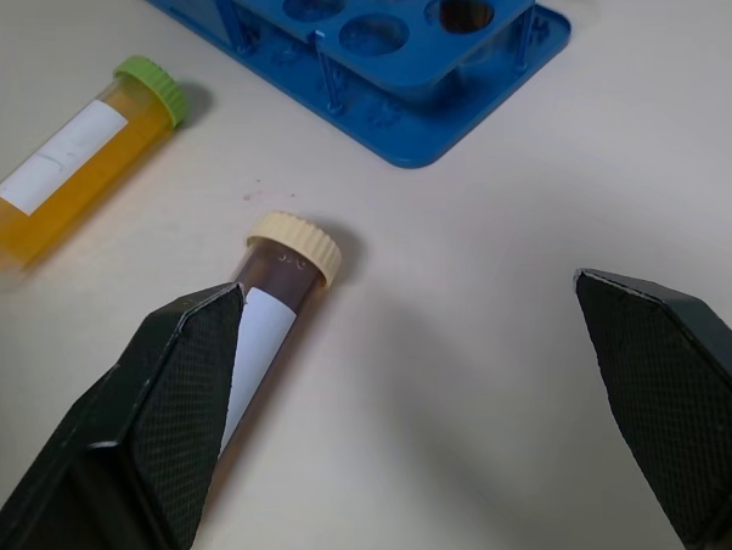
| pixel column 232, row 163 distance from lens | 0.217 meters |
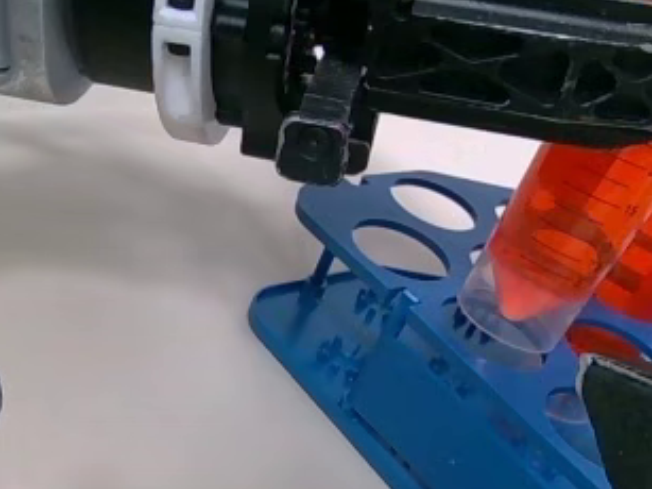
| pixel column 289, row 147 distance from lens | 0.157 meters |
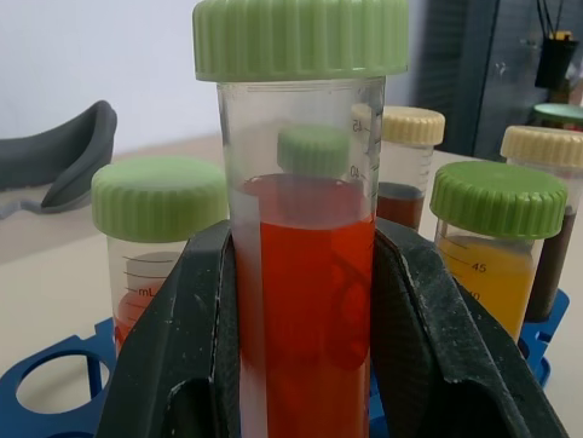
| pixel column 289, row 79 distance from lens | 0.066 meters |
